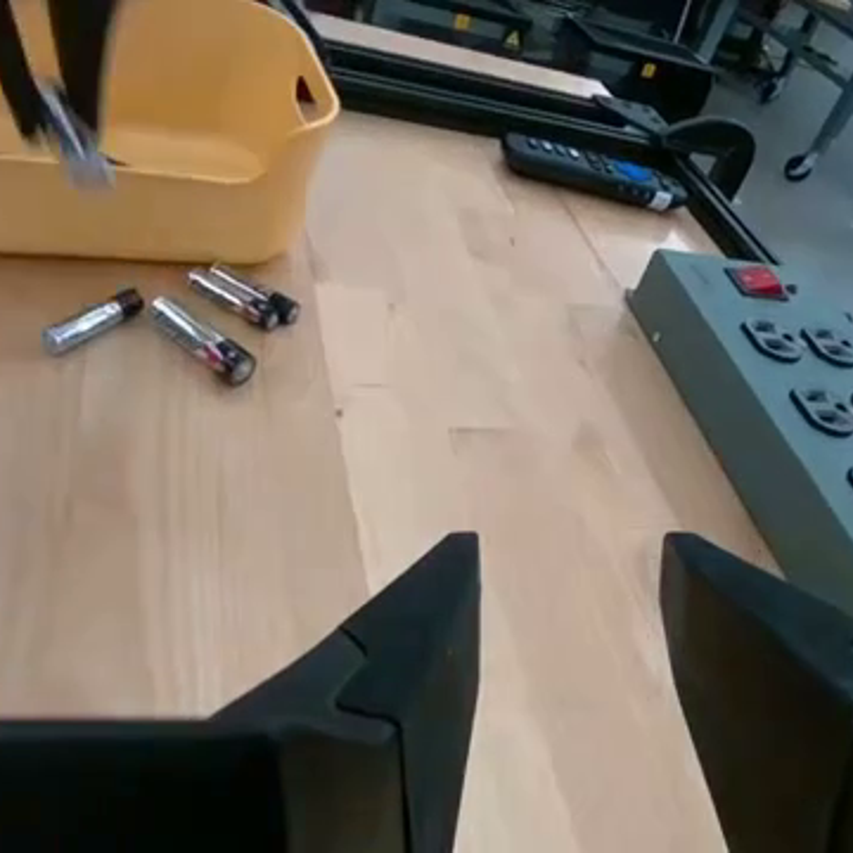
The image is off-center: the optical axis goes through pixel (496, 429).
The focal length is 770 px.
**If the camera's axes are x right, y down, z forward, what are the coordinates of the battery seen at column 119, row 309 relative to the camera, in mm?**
[-153, -49, 307]

